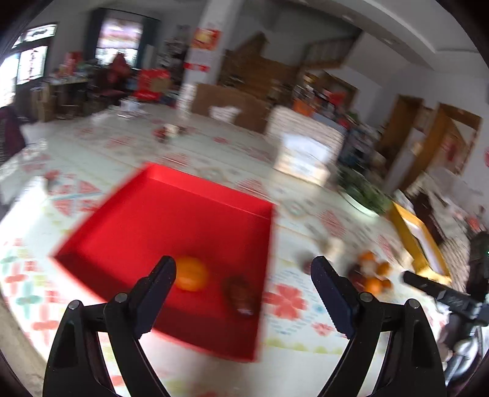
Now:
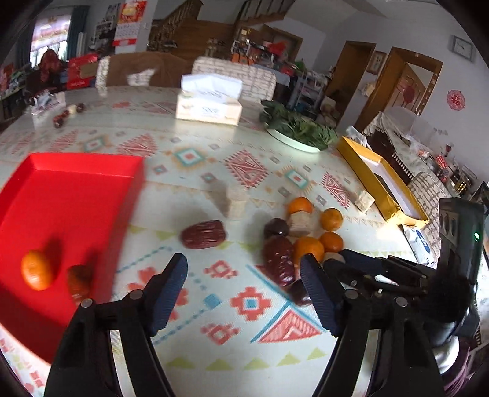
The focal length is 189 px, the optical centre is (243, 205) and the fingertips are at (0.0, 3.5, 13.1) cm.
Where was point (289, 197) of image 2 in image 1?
[358, 250]
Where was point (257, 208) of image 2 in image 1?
[341, 255]
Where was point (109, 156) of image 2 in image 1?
[244, 195]
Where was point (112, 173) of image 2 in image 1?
[246, 209]
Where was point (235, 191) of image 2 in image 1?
[336, 242]
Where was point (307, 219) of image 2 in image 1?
[373, 266]
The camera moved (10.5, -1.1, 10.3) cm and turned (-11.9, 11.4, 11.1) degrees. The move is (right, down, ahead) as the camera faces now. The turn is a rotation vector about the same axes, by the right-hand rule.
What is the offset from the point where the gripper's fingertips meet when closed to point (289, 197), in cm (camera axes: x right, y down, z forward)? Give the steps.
Same point in image 1: (358, 250)
Lens distortion: too large to triangulate
Estimated depth: about 27.7 cm
Right of the camera = (x - centre x) * depth / focal length = (289 - 243) * 27.7 / 189 = 6.7 cm
Down from the camera = (y - centre y) * depth / focal length = (197 - 205) * 27.7 / 189 = -1.2 cm
From the fingertips = (right, down, depth) - fingertips = (6.7, -1.2, 27.7) - (0.0, 3.5, 13.1) = (6.7, -4.7, 14.6) cm
Between the fingers? no
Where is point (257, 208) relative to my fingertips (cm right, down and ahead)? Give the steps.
Same point in image 1: (341, 255)
Lens distortion: too large to triangulate
Estimated depth: about 24.2 cm
Right of the camera = (x - centre x) * depth / focal length = (257 - 243) * 24.2 / 189 = 1.8 cm
Down from the camera = (y - centre y) * depth / focal length = (208 - 205) * 24.2 / 189 = 0.4 cm
From the fingertips = (right, down, depth) - fingertips = (1.8, 0.4, 24.2) - (0.0, 3.5, 13.1) = (1.8, -3.1, 11.1) cm
Between the fingers? no
